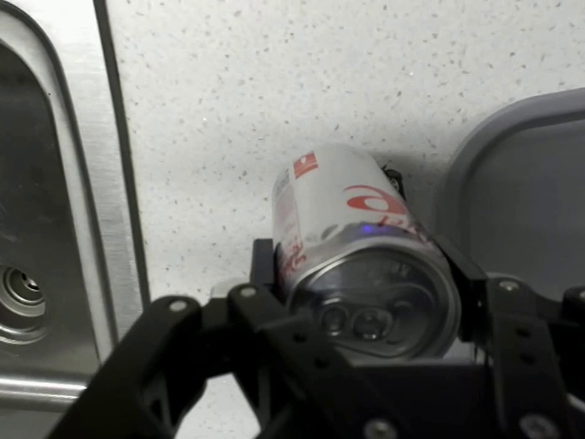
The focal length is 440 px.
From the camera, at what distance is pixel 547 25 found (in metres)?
0.243

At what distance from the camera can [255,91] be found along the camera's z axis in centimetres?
26.4

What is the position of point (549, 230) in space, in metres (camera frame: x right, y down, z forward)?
(0.160, 0.007, 0.286)

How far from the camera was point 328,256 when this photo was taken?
0.446 ft

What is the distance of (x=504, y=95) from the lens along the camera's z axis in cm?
25.8

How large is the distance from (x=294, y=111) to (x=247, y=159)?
42 millimetres

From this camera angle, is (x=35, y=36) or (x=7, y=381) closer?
(x=35, y=36)

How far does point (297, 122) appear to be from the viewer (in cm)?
27.0

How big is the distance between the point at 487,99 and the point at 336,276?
179 mm

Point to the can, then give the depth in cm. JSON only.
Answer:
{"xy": [341, 189], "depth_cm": 16.7}

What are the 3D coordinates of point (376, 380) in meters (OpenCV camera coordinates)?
(0.017, 0.033, 0.091)

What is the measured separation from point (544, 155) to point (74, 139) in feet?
0.950

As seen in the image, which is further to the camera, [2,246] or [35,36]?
[2,246]

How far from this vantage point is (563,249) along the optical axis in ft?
0.953

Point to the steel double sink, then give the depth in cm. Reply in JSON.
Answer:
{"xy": [100, 183], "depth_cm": 28.9}

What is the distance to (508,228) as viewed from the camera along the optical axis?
11.30 inches

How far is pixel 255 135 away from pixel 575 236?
0.209 metres

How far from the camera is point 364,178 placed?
0.177 metres

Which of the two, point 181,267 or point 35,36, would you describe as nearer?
point 35,36
